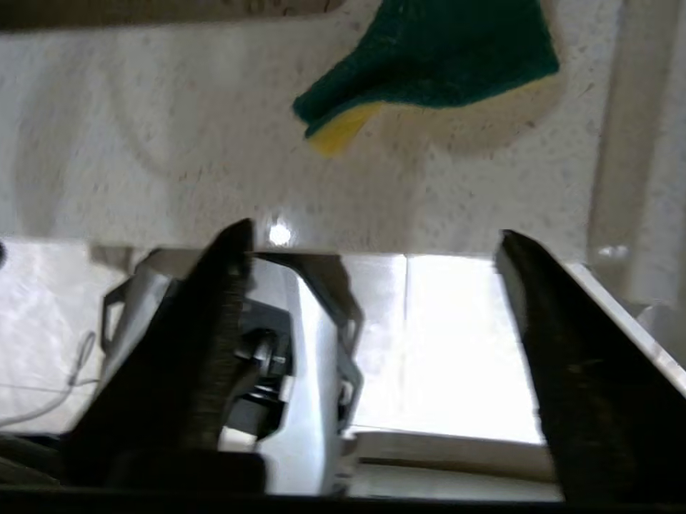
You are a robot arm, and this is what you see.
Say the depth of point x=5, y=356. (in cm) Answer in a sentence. The distance between the lens and point x=5, y=356 is 138.9 centimetres.
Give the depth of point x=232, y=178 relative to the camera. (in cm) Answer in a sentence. Along the camera's viewing axis, point x=232, y=178 is 21.2 centimetres out.
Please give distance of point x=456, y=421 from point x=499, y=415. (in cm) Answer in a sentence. In the real scene, point x=456, y=421 and point x=499, y=415 are separated by 11.1 centimetres, point to point.
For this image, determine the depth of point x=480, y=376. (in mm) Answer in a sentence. In camera coordinates, point x=480, y=376 has a depth of 1163 millimetres.
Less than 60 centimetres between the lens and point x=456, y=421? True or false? False
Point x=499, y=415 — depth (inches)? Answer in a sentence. The camera sees point x=499, y=415 at a depth of 46.4 inches.
